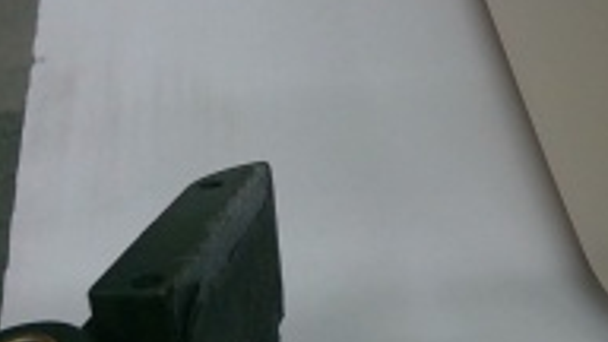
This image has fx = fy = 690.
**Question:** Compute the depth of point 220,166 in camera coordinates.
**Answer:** ~184 mm

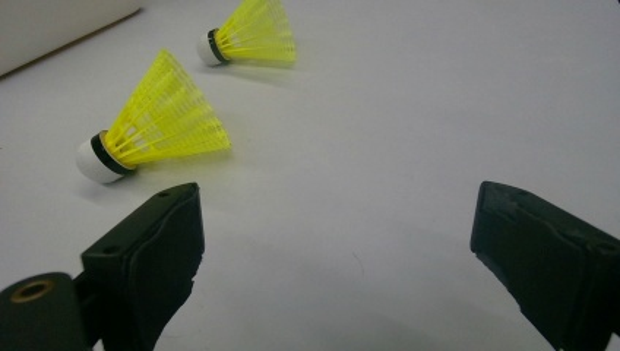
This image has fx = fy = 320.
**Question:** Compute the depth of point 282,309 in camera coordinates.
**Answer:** ~130 mm

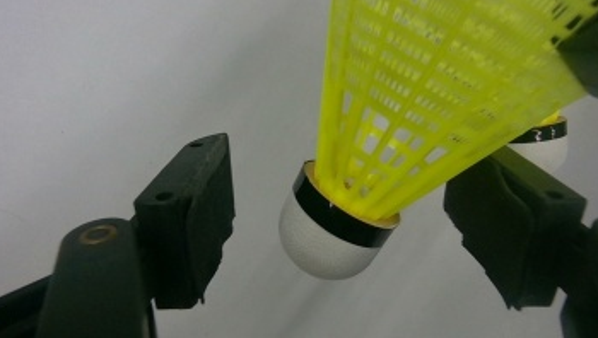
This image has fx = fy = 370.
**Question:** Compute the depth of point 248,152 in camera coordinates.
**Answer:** ~165 mm

